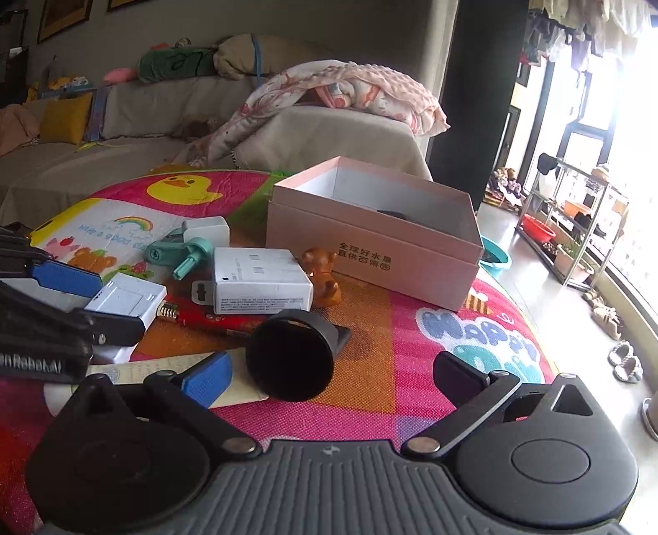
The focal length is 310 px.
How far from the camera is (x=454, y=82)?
0.811 metres

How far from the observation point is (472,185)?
3.363 ft

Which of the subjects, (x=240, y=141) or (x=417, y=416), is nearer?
(x=417, y=416)

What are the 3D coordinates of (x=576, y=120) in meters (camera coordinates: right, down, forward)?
(2.229, -1.363, 1.924)

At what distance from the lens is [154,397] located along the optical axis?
73 millimetres

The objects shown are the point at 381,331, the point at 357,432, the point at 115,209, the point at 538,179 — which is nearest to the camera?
the point at 357,432

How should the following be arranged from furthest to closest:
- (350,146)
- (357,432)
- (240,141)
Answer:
(240,141), (350,146), (357,432)

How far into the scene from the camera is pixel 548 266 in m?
1.876

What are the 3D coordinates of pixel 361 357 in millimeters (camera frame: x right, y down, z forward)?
(22, 62, 211)

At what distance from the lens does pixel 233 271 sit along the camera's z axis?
215 mm

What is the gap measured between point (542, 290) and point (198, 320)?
194.9cm

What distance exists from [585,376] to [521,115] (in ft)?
10.297

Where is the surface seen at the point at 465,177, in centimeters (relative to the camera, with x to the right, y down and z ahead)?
(48.5, -32.4, 101.0)

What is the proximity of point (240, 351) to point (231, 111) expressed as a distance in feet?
3.792

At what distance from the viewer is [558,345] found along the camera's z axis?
3.788 ft

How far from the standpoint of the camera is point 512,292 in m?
1.478

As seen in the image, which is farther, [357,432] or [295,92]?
[295,92]

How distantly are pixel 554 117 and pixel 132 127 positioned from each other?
3.661m

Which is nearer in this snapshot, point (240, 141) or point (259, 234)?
point (259, 234)

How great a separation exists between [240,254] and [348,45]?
1215mm

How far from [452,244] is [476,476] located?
0.230 meters

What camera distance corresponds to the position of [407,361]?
0.699ft

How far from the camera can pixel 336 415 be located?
16.6 cm
